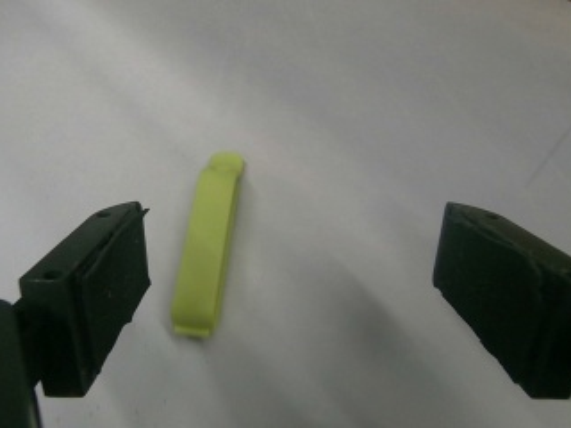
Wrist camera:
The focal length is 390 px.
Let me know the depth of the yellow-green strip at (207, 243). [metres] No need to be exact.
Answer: 0.12
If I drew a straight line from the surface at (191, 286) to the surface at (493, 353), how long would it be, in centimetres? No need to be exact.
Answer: 8
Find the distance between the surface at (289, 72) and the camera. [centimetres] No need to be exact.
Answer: 17
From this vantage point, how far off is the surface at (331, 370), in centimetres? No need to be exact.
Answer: 12
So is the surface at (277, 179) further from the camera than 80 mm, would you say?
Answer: yep
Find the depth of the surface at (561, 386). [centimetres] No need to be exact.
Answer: 7
